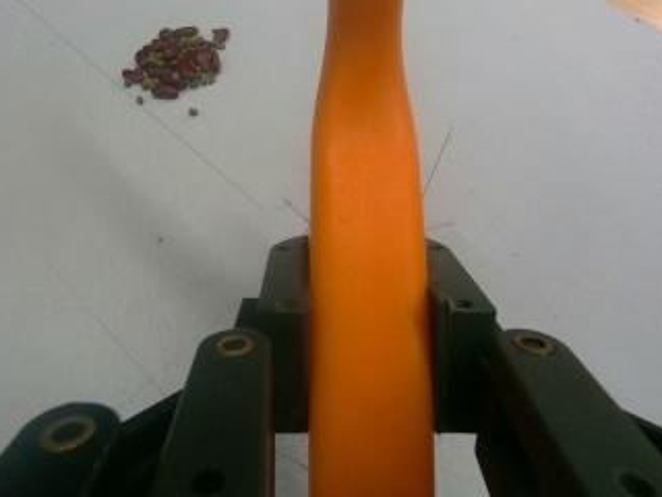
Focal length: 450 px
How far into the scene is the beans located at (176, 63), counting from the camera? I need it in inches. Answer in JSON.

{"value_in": 10.5}

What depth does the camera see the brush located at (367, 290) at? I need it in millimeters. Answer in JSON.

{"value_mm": 83}

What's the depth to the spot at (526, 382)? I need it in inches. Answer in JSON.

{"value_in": 2.5}

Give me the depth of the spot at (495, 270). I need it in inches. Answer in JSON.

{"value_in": 8.9}

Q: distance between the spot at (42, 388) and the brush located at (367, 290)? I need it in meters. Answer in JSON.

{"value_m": 0.170}

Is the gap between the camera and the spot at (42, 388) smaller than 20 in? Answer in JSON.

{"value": true}

